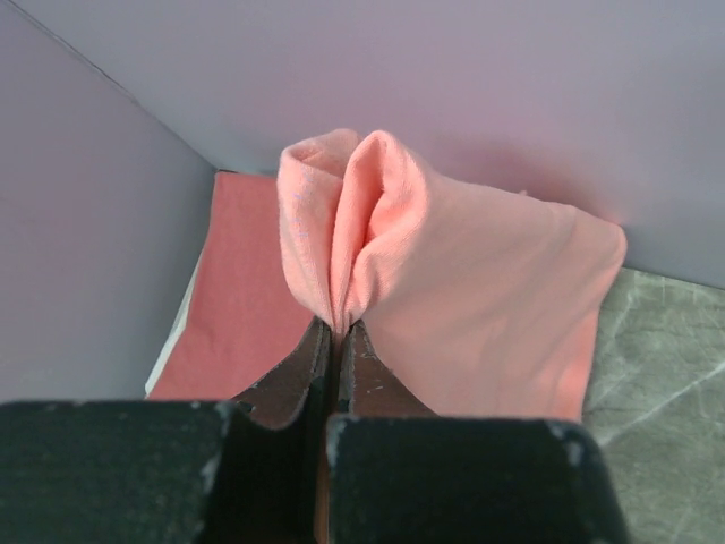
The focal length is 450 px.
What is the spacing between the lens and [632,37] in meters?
0.137

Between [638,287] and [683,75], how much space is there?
193 mm

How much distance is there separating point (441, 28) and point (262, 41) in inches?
3.74

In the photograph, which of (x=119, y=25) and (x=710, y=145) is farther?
(x=119, y=25)

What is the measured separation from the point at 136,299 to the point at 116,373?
7.3 centimetres

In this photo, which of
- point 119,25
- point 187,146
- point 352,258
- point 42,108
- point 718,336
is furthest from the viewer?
point 187,146

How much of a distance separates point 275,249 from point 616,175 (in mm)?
228

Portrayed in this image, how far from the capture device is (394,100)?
0.716 ft

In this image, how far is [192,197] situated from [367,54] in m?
0.309

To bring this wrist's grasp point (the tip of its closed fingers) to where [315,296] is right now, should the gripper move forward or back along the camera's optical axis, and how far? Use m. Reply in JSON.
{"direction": "back", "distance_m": 0.022}

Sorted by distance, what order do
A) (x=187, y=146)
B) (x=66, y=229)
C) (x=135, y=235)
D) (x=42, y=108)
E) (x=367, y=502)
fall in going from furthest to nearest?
(x=187, y=146), (x=135, y=235), (x=66, y=229), (x=42, y=108), (x=367, y=502)

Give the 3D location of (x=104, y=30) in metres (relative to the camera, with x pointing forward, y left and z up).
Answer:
(0.266, 0.156, 0.149)

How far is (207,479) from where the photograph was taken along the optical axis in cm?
3.3

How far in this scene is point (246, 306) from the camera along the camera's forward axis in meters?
0.338

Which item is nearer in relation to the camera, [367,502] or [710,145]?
[367,502]

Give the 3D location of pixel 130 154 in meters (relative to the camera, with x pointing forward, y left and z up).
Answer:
(0.374, 0.196, 0.102)

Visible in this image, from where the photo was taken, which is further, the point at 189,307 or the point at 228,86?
the point at 189,307

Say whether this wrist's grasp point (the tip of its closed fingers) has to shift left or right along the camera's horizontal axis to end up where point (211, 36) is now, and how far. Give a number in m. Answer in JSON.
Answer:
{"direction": "left", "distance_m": 0.072}

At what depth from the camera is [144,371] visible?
0.446 meters

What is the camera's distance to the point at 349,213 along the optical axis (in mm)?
131

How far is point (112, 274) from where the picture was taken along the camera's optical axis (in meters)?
0.387

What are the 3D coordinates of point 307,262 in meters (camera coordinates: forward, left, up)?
(0.126, 0.015, 0.004)

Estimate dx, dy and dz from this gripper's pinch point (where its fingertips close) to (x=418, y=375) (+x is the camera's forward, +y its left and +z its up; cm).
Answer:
(1.1, -2.7, -1.9)

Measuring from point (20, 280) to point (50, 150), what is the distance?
97 millimetres

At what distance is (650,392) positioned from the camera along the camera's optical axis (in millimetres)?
283

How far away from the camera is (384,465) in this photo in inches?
1.23

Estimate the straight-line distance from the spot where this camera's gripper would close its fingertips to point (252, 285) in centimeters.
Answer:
20.7
